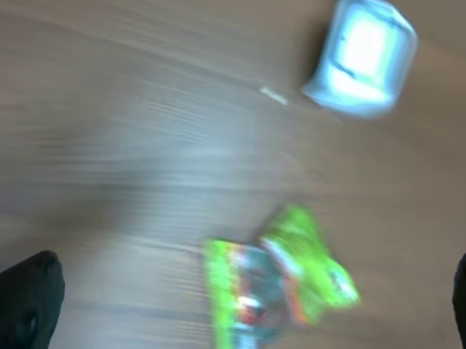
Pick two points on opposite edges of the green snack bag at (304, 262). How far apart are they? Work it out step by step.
Actual size ~ 13.7 cm
Endpoints: (281, 214), (326, 308)
Size in pixels = sqrt((326 - 281)**2 + (308 - 214)**2) = 104 px
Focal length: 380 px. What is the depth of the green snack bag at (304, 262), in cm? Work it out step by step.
Depth = focal length * actual size / size in pixels = 380 * 13.7 / 104 = 50.1 cm
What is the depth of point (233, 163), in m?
0.467
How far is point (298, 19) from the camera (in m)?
0.514
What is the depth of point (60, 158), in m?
0.401
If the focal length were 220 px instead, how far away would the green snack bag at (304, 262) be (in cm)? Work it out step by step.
Depth = focal length * actual size / size in pixels = 220 * 13.7 / 104 = 29.0 cm
